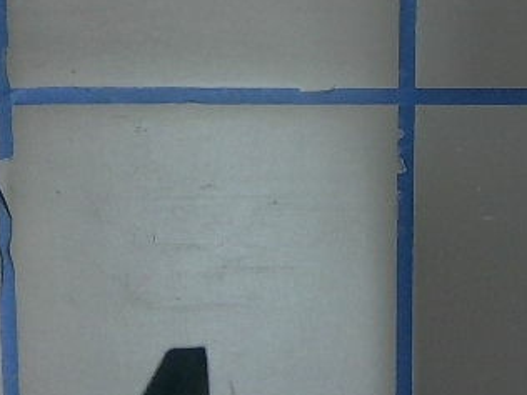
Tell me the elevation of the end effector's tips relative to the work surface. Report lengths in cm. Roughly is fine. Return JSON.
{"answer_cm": 30}
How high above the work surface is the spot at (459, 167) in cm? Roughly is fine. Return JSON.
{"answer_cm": 0}
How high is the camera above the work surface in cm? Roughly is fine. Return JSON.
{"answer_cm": 46}
